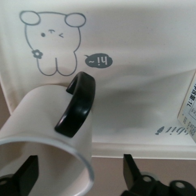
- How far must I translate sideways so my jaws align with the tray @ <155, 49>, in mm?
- right 74 mm
